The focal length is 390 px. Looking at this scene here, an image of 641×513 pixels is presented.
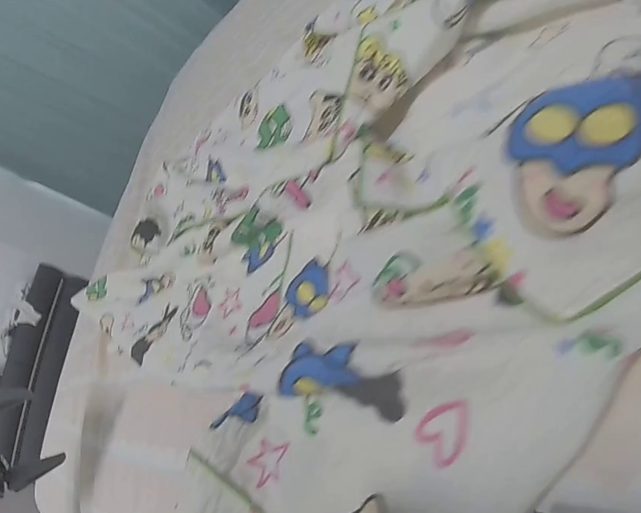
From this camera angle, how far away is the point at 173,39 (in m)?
1.556

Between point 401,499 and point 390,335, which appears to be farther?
point 390,335

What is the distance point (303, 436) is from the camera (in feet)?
0.539

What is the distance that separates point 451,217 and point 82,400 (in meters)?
0.590

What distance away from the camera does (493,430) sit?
10.8 cm

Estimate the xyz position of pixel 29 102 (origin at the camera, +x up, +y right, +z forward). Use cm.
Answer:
(84.4, -147.8, 172.6)

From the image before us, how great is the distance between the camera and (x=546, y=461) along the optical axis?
0.093m

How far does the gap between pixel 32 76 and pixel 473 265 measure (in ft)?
7.405

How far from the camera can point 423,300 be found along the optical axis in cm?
14.6

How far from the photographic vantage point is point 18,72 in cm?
157.6

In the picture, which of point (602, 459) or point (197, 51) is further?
point (197, 51)

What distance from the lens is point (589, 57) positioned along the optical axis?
0.447 feet

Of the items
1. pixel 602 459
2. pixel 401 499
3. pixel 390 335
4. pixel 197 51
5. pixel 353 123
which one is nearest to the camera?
pixel 602 459

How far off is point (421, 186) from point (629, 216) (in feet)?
0.280

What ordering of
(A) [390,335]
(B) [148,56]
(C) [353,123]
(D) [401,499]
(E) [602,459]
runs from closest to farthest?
(E) [602,459], (D) [401,499], (A) [390,335], (C) [353,123], (B) [148,56]

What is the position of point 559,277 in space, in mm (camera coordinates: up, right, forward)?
(-4, 77, 114)

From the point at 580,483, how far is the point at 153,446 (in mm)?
293

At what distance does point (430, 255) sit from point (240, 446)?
0.140 m

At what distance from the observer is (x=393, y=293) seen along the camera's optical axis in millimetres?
159

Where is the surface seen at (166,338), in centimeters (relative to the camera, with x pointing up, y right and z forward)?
(-6.6, -13.0, 31.3)

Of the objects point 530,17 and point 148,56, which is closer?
point 530,17

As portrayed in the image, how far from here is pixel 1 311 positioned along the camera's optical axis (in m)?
1.882

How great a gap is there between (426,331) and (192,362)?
0.191 m
